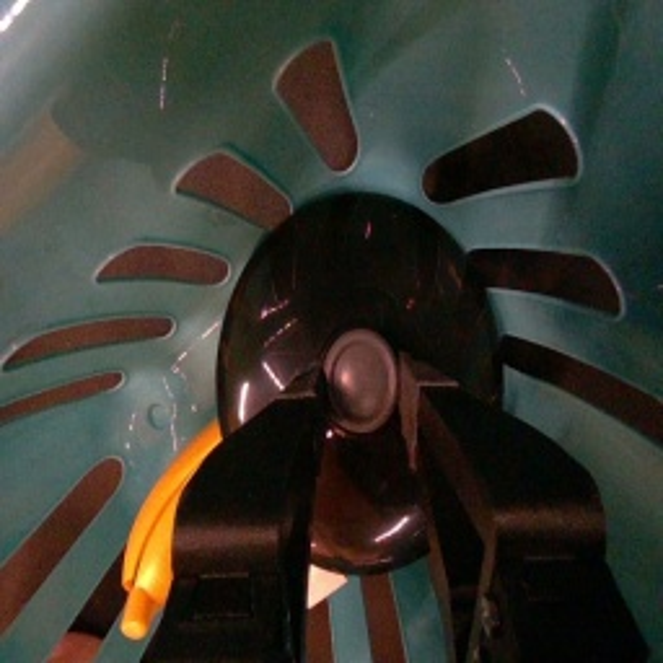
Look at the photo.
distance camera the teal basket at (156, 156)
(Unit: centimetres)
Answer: 9.5
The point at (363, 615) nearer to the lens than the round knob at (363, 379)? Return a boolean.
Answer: False
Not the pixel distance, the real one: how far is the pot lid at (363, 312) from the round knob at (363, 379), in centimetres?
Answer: 2.3
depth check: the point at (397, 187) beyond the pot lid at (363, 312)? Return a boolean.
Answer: True
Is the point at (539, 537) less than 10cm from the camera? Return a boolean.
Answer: True
